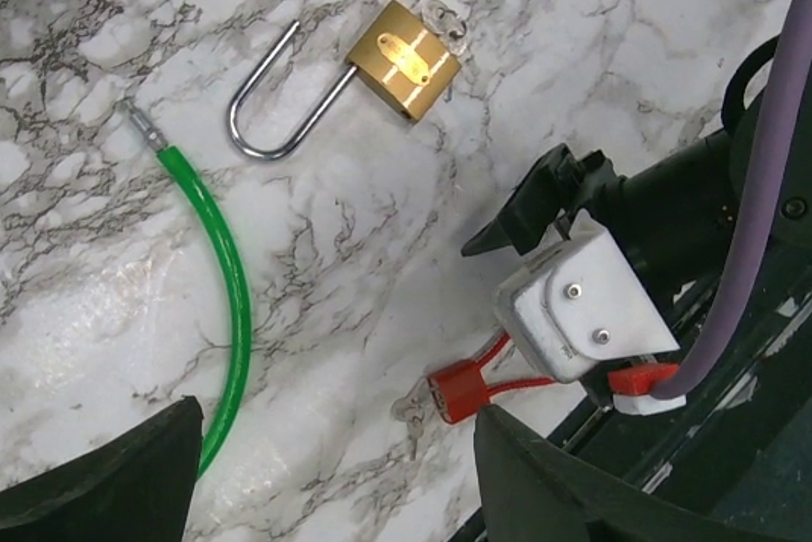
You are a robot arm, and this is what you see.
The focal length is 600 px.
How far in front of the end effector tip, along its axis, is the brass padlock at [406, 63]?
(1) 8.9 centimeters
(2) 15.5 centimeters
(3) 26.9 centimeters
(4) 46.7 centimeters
(3) 26.9 centimeters
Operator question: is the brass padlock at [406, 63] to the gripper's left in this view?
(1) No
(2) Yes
(1) No
